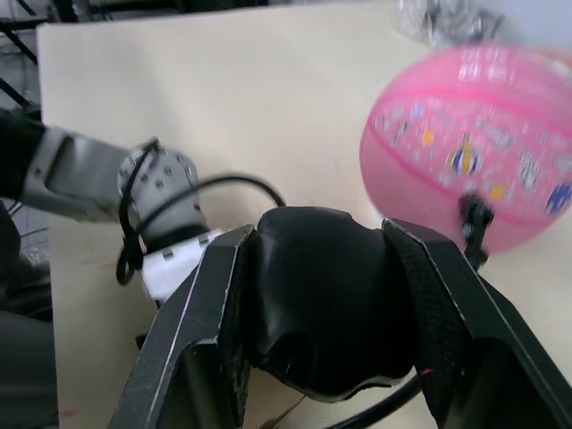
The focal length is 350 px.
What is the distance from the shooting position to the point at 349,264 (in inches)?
3.09

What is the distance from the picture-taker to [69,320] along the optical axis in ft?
0.89

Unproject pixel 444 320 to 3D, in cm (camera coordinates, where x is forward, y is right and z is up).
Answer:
(6.3, 2.8, -2.0)

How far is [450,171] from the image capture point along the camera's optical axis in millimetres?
241

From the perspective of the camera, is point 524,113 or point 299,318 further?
point 524,113

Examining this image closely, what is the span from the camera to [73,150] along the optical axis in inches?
9.79

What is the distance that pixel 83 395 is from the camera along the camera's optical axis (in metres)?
0.24

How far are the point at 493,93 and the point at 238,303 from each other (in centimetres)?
23.6

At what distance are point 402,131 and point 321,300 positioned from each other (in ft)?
0.70

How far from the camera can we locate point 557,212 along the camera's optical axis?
25.2 centimetres

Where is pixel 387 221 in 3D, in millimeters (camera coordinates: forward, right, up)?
(95, 27, -3)

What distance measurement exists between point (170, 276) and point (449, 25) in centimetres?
64.6

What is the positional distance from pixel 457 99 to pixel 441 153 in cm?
3.7

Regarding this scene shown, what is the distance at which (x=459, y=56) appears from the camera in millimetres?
257

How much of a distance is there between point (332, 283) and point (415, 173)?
204mm

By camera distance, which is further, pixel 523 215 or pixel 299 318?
pixel 523 215

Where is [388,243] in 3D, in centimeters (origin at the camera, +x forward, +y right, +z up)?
(9.0, 2.6, -0.8)

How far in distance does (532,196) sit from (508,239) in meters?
0.04

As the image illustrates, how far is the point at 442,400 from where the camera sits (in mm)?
64

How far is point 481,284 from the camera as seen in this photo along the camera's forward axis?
64 millimetres
